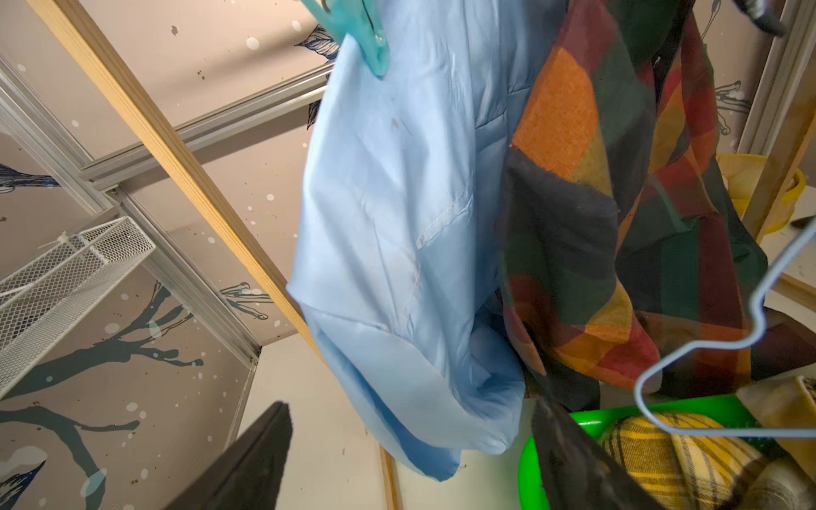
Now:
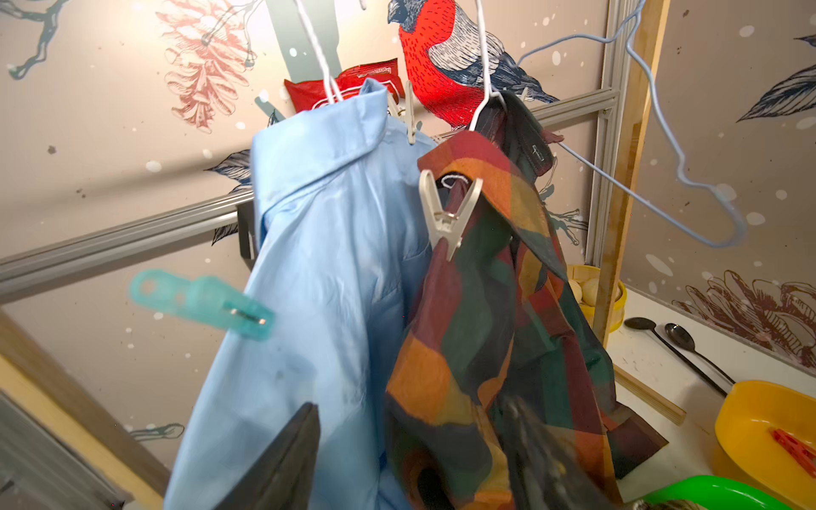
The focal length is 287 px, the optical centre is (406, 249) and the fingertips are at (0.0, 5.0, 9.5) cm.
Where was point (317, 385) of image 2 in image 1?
[427, 162]
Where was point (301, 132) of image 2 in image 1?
out of view
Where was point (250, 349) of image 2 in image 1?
[367, 81]
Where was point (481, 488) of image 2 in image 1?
[593, 321]
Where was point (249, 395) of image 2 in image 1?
[370, 123]
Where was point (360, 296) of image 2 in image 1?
[471, 88]
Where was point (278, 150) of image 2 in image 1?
out of view
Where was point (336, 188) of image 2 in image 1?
out of view
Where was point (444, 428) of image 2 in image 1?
[580, 187]
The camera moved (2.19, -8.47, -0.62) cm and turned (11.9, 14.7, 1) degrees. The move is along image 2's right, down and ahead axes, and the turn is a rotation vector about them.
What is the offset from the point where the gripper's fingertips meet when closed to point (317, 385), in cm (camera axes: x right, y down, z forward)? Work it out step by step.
In image 1: (427, 162)
Lens distortion: small, but non-square pixels can throw off triangulation
Estimated depth ≈ 16.5 cm
Right of the camera ≈ -5.1 cm
Down from the camera ≈ 7.4 cm
From the fingertips = (right, down, depth) − fingertips = (-5.1, 7.4, 16.5) − (0.0, 5.0, 9.5) = (-5.1, 2.4, 7.0) cm
Is that point where the fingertips would close? no
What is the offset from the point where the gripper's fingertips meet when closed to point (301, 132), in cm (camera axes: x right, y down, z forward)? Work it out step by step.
In image 1: out of view, so can't triangulate
Estimated depth ≈ 15.5 cm
Right of the camera ≈ -5.6 cm
Down from the camera ≈ -5.9 cm
From the fingertips = (right, down, depth) − fingertips = (-5.6, -5.9, 15.5) − (0.0, 5.0, 9.5) = (-5.6, -10.9, 6.0) cm
Is that point where the fingertips would close? no
